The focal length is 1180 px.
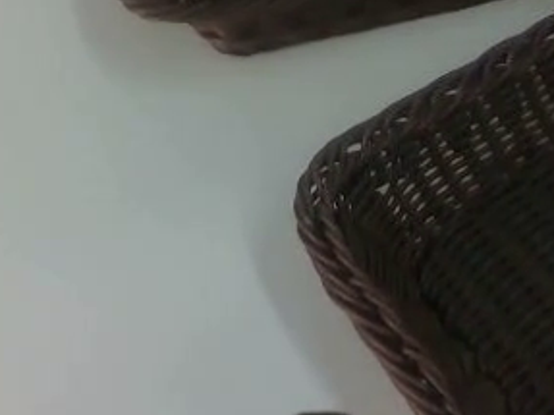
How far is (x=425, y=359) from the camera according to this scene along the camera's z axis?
403mm

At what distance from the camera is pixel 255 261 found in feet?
1.654

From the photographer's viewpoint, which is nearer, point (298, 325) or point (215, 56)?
point (298, 325)

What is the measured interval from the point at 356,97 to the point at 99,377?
0.555 ft

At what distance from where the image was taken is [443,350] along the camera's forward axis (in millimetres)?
444

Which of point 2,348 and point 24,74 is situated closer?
point 2,348

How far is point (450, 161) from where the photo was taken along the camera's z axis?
47.4cm

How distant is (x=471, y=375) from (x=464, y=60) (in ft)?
0.530

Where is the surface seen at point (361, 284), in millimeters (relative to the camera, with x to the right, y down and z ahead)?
(30, 27, 419)

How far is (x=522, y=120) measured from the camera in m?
0.479

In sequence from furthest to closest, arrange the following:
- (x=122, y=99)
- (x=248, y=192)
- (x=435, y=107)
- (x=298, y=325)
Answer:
(x=122, y=99) > (x=248, y=192) > (x=298, y=325) > (x=435, y=107)

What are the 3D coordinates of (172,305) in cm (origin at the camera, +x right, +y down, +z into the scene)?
(-4.4, 4.1, 49.9)

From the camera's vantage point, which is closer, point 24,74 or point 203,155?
point 203,155

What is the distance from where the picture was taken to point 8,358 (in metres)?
0.498

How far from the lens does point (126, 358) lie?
1.610 feet

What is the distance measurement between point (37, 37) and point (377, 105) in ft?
0.571

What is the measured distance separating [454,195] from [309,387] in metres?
0.097

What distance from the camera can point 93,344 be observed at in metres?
0.496

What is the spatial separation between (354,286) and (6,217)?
0.187 meters

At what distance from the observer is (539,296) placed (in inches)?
18.26

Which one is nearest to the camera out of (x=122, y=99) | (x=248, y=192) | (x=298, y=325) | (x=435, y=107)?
(x=435, y=107)

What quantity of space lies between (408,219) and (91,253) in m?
0.141

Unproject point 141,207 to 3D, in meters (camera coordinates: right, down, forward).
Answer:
(-0.060, 0.000, 0.526)
